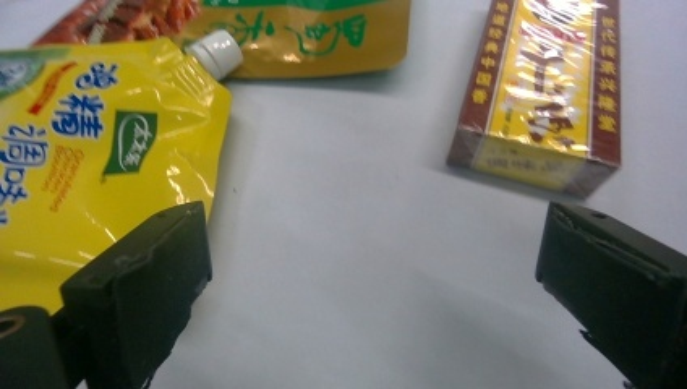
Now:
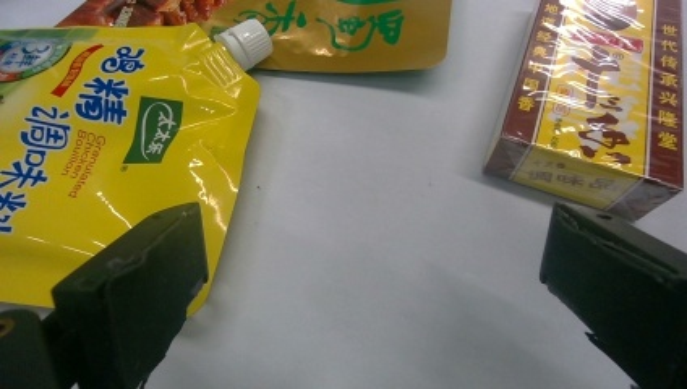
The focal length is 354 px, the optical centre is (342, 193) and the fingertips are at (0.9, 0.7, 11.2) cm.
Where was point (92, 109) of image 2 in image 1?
[68, 125]
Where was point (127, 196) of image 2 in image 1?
[107, 207]
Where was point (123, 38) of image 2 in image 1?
[96, 54]
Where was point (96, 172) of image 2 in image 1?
[76, 186]
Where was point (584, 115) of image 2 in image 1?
[532, 104]
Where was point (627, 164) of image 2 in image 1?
[572, 147]
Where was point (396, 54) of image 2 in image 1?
[360, 56]
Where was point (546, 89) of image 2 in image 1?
[498, 82]
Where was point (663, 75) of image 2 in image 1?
[603, 63]
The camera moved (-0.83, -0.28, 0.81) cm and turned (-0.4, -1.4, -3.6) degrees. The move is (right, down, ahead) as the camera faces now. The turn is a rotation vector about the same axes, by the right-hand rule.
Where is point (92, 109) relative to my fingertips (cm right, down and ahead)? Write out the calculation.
In image 1: (68, 125)
Lens distortion: small
With the camera's turn undone = (68, 125) rotated by (0.4, 1.4, 3.6) degrees = (86, 107)
Disparity in x = 86 − 92 = -6 px, too small to triangulate
Depth by eye ≈ 15.5 cm
Right of the camera ≈ -11.1 cm
Down from the camera ≈ -3.8 cm
Offset = (right, down, depth) − fingertips = (-11.1, -3.8, 15.5) − (0.9, 0.7, 11.2) = (-12.0, -4.5, 4.3) cm
Between the fingers? no
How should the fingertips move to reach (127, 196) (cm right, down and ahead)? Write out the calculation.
In image 1: (107, 207)
Lens distortion: small
With the camera's turn undone = (107, 207) rotated by (0.4, 1.4, 3.6) degrees = (119, 190)
Disparity in x = 119 − 127 = -8 px, too small to triangulate
Depth by eye ≈ 14.0 cm
Right of the camera = (x − centre x) × depth ÷ focal length = (127 − 342) × 14.0 ÷ 354 = -8.5 cm
Down from the camera = (y − centre y) × depth ÷ focal length = (196 − 193) × 14.0 ÷ 354 = 0.1 cm
Offset = (right, down, depth) − fingertips = (-8.5, 0.1, 14.0) − (0.9, 0.7, 11.2) = (-9.4, -0.6, 2.8) cm
Between the fingers? no
